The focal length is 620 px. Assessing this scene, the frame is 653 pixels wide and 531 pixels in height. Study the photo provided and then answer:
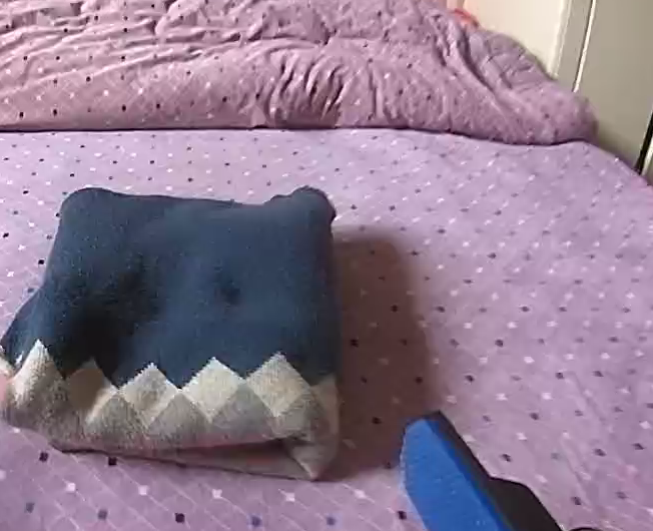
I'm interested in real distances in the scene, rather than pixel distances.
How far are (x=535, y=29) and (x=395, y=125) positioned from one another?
0.700 m

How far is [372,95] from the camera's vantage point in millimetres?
1018

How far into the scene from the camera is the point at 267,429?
15.61 inches

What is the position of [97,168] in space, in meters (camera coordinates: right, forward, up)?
(-0.306, 0.786, 0.131)

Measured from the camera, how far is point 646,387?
23.39 inches

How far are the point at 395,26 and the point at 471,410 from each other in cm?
87.2

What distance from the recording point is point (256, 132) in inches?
38.50

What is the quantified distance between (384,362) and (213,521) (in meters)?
0.232

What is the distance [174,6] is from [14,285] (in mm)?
693

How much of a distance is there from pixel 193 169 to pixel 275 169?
11.6 cm

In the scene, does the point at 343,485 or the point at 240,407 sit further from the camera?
the point at 343,485

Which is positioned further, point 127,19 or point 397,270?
point 127,19

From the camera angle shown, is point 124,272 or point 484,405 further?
point 484,405

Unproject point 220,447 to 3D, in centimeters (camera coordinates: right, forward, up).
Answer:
(-7.2, 43.1, -13.2)

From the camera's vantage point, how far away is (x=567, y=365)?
23.80 inches

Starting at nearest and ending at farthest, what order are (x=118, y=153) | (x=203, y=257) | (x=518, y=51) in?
(x=203, y=257)
(x=118, y=153)
(x=518, y=51)

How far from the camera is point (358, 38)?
1.154 m

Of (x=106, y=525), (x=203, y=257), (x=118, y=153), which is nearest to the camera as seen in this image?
(x=106, y=525)

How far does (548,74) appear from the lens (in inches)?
52.94

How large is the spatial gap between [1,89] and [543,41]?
1.257 metres

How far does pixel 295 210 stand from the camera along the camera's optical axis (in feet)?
2.000

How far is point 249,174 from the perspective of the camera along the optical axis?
0.836 meters

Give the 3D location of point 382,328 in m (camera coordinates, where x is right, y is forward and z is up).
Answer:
(0.056, 0.610, -0.061)
